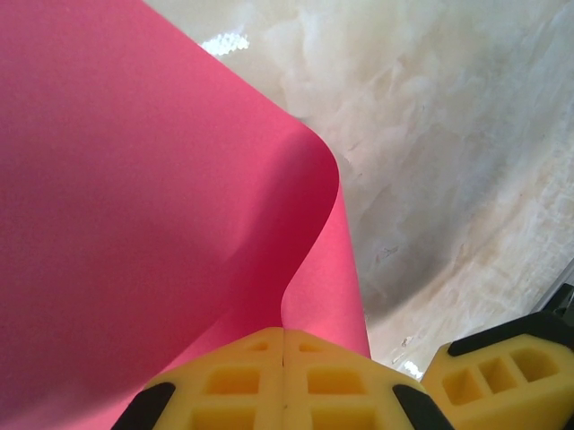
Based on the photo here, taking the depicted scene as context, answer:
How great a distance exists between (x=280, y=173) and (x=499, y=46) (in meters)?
0.13

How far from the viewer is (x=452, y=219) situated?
176 mm

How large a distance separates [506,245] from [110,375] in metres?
0.25

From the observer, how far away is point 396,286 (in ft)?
0.54

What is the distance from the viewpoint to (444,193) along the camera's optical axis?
0.534 feet

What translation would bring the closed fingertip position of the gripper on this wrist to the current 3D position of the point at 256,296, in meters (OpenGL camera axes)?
(-0.008, 0.012, -0.007)

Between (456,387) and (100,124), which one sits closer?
(100,124)

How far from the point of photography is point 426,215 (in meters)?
0.16

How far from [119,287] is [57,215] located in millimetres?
21

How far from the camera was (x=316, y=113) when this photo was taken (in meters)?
0.10

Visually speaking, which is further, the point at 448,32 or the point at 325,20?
the point at 448,32

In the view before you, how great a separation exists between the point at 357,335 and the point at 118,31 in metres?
0.11

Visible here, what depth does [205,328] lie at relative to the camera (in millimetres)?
94

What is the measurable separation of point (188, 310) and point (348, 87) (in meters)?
0.08

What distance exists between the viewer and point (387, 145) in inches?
4.96

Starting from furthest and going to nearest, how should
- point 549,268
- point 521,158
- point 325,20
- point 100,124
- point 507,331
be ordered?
point 549,268
point 521,158
point 507,331
point 325,20
point 100,124

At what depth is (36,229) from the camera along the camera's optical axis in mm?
64

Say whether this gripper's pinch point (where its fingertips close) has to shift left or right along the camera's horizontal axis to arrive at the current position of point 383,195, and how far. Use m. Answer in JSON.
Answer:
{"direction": "right", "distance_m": 0.038}

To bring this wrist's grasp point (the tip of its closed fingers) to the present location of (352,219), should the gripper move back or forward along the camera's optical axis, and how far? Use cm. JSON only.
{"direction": "forward", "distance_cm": 3.3}

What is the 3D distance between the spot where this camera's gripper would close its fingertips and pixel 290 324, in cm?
0.6

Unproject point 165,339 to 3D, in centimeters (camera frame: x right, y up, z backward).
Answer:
(-2.9, -3.1, -8.8)

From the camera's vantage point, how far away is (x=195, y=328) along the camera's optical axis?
0.09m

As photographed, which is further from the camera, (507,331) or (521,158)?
(521,158)

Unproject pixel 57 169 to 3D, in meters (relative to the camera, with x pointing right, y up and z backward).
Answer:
(-0.040, 0.009, -0.063)

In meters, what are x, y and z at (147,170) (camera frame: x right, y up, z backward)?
(-0.028, 0.010, -0.073)

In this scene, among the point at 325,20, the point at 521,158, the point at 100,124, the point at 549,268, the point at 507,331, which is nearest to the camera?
the point at 100,124
